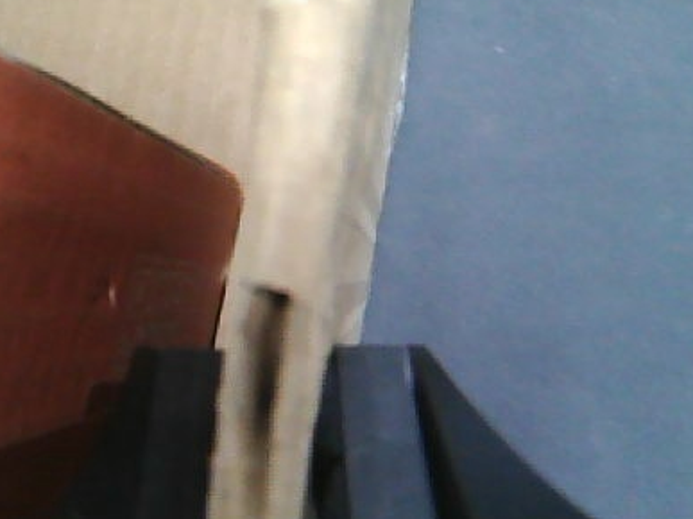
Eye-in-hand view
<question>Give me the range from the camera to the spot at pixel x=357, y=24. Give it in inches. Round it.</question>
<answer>4 inches or so.</answer>
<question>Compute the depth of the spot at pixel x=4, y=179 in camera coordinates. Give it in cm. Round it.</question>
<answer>11 centimeters or so.</answer>
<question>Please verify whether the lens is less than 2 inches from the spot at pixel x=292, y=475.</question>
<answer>no</answer>
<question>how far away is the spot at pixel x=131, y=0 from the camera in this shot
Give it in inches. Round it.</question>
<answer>Close to 10 inches.</answer>
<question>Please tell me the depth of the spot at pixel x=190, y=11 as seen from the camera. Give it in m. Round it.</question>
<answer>The spot at pixel x=190, y=11 sits about 0.26 meters away.</answer>
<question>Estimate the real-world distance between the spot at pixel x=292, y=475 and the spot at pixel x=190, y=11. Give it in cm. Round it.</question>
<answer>They're about 20 centimeters apart.</answer>
